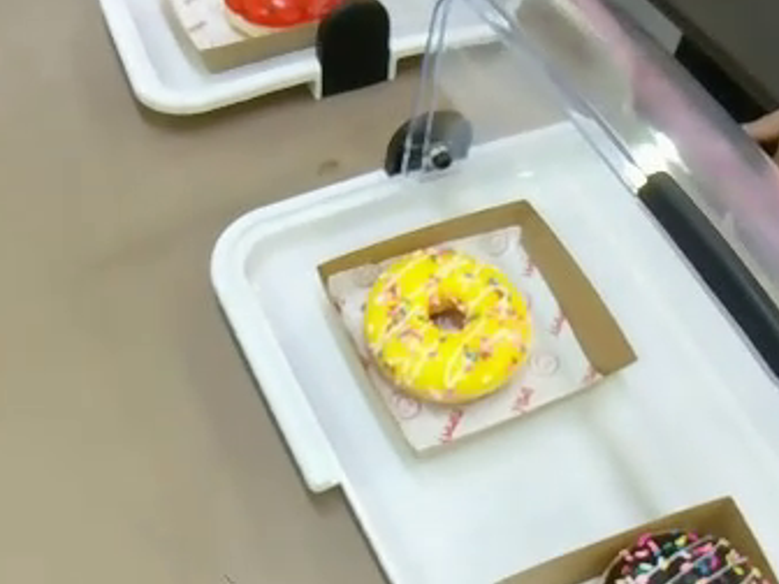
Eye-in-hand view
Suppose the picture is mirrored left-to-right. Is the yellow donut at 448,330 then to the right or left of the sprinkled donut at 661,580?
right
If the picture were rotated 90 degrees clockwise, would the sprinkled donut at 661,580 appear above or below the yellow donut at 448,330?
below
If a scanner read this picture from top to bottom, which of the sprinkled donut at 661,580 or the yellow donut at 448,330 would get scanned last?
the sprinkled donut
